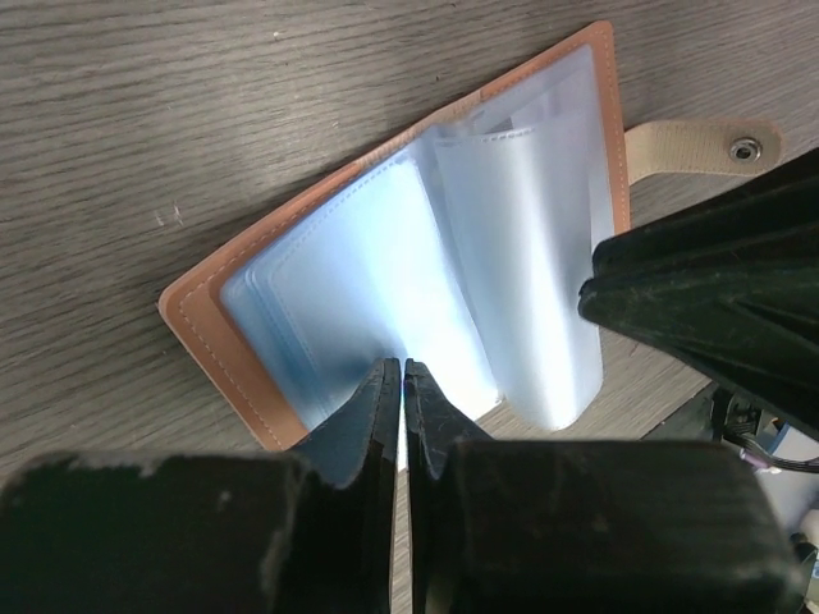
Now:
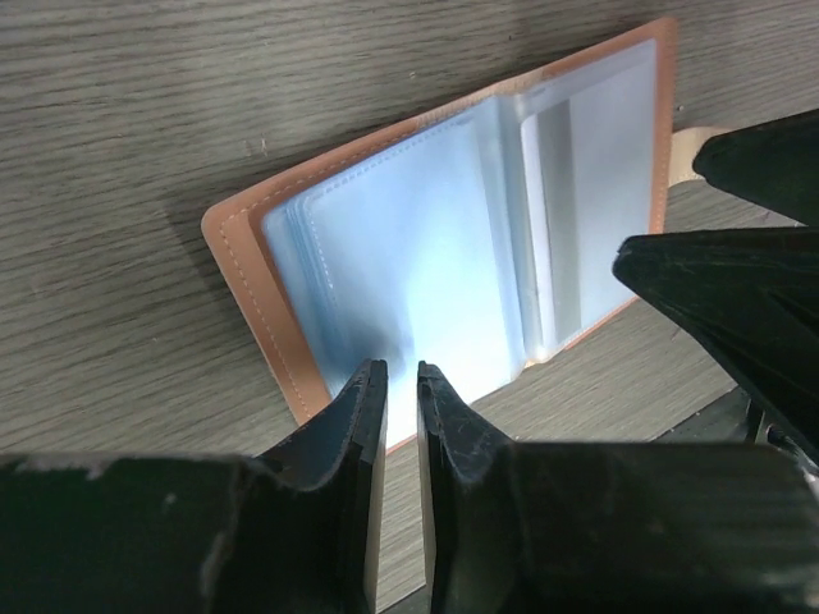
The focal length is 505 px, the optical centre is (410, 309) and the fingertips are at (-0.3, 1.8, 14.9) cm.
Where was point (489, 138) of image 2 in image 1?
[430, 171]
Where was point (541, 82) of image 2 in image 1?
[480, 104]
